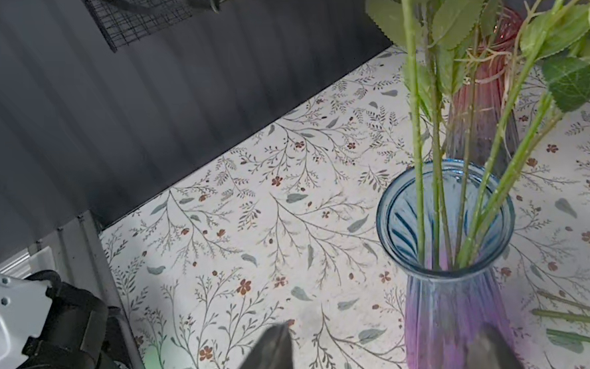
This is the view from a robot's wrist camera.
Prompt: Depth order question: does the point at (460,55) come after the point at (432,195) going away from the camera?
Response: No.

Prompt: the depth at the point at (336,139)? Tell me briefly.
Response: I'd estimate 739 mm.

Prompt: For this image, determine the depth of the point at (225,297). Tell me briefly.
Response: Somewhere near 615 mm.

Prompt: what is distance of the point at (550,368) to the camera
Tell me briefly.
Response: It's roughly 437 mm from the lens.

